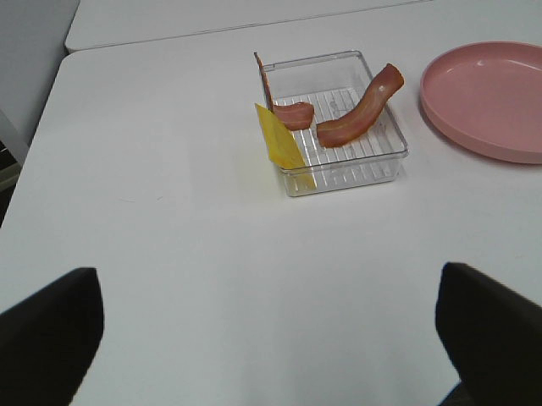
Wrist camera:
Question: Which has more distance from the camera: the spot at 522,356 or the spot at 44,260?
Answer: The spot at 44,260.

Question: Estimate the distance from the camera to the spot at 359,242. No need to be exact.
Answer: 16 inches.

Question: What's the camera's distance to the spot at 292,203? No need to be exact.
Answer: 18 inches.

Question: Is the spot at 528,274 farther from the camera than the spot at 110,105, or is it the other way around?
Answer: The spot at 110,105.

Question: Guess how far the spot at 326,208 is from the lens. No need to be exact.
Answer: 17 inches.

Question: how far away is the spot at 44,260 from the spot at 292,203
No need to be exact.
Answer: 10 inches.

